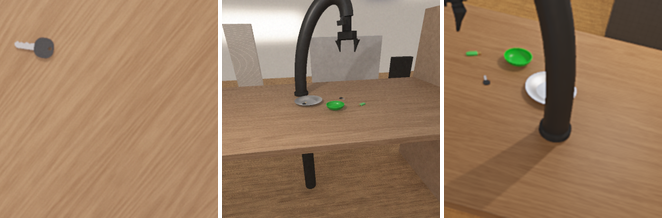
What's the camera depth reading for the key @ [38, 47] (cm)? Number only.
37.6
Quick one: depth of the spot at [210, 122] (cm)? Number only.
41.4
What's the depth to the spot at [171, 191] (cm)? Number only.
41.7
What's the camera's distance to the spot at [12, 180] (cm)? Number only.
39.1
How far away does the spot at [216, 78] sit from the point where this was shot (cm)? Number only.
41.0
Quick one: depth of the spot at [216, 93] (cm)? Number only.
41.1
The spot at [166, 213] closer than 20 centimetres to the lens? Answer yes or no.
No.
